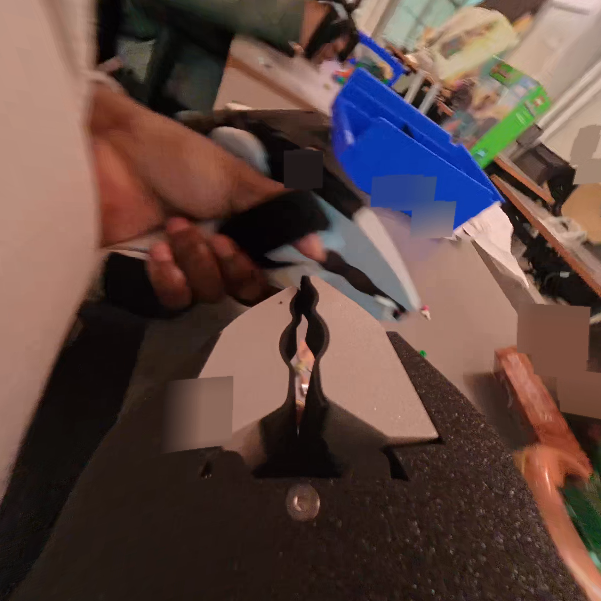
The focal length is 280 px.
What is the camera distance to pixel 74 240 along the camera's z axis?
0.10m

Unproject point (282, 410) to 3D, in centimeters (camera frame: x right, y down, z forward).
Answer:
(-0.4, 2.8, 6.9)

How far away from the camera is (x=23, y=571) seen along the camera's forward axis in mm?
100

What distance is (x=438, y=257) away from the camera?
47.0 centimetres

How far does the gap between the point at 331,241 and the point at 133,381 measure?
0.13 meters

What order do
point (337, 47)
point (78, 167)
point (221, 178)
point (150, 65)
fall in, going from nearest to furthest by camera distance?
point (78, 167), point (221, 178), point (337, 47), point (150, 65)

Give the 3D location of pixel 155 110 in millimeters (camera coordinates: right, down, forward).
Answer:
(-378, -496, 760)

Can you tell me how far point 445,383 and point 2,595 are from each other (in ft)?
0.54

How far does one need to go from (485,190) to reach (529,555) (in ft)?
1.79

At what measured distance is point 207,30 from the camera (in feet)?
2.09

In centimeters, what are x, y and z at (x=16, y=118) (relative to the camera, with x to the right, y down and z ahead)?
(-6.8, -4.3, 7.0)

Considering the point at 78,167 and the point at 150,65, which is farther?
the point at 150,65

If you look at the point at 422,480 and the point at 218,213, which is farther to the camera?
the point at 218,213

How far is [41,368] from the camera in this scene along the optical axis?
89 millimetres

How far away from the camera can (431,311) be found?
0.35m

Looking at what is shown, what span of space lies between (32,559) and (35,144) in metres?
0.14

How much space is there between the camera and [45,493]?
0.371 ft

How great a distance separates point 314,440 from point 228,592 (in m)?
0.14

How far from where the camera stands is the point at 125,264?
12.4 cm

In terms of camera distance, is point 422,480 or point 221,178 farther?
point 221,178

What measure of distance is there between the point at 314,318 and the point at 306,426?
107mm

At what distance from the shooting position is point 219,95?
0.42 metres

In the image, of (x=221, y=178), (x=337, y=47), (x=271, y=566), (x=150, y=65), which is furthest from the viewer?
(x=150, y=65)
